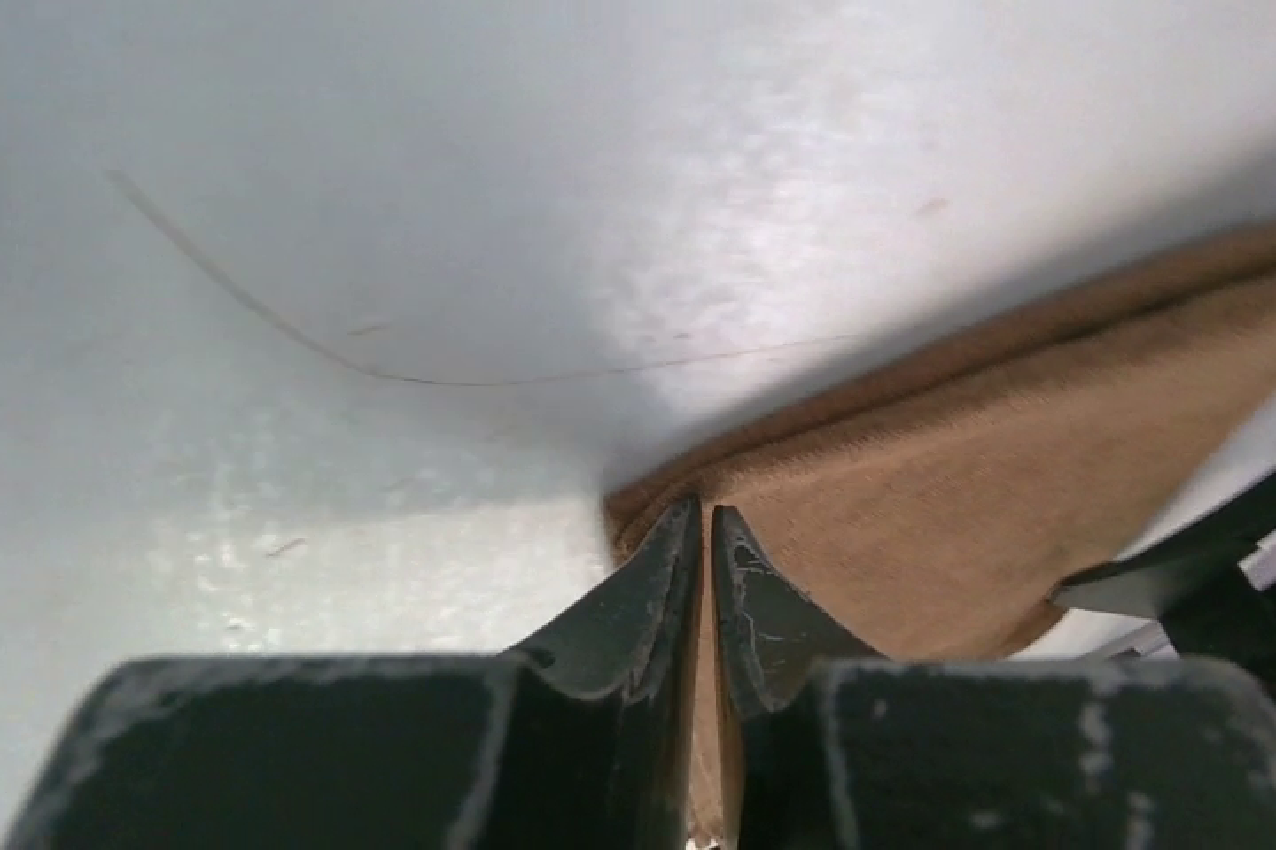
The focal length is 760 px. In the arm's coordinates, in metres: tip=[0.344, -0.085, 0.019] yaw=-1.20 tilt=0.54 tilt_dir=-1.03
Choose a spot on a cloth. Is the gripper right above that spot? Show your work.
Cloth: pixel (964, 477)
Spot straight below the gripper: (678, 492)
Error right in the image ≈ 0.086 m
Error up in the image ≈ -0.040 m
Image right, in the arm's axes = (cos(yaw), sin(yaw)) = (cos(-1.20), sin(-1.20)) = (0.362, -0.932)
Image up, in the arm's axes = (-sin(yaw), cos(yaw)) = (0.932, 0.362)
Move = error right × image right + error up × image up = 0.086 × (0.362, -0.932) + (-0.040) × (0.932, 0.362) = (-0.006, -0.095) m
Target = tip + move = (0.344, -0.085) + (-0.006, -0.095) = (0.338, -0.180) m
Distance to move = √((-0.006)² + (-0.095)²) = 0.095 m
Lined up (within 0.02 m)? 0.095 ≥ 0.02, so no
